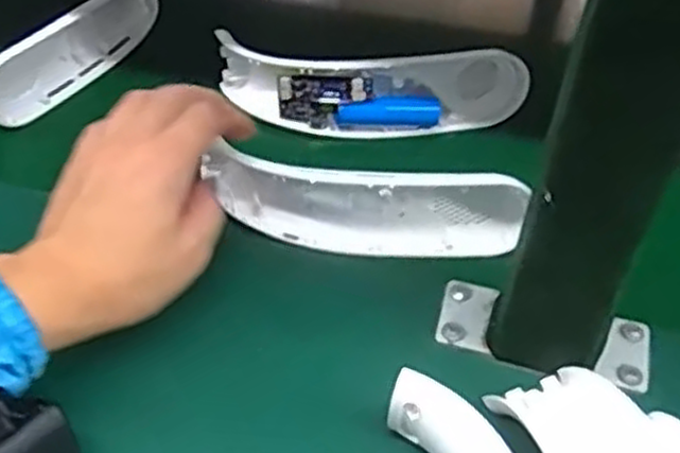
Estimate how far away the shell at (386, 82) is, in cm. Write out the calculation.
Edges: (220, 80), (525, 101)
Physical size ≈ 19.4 cm
Size in the image = √((525 - 220)² + (101 - 80)²) = 306 px
Focal length ≈ 800 px
Depth = focal length × physical size / size in the image = 800 × 19.4 / 306 = 50.7 cm
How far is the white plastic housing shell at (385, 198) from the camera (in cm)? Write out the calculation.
Edges: (200, 173), (526, 213)
Physical size ≈ 18.3 cm
Size in the image = √((526 - 200)² + (213 - 173)²) = 328 px
Depth = focal length × physical size / size in the image = 800 × 18.3 / 328 = 44.6 cm
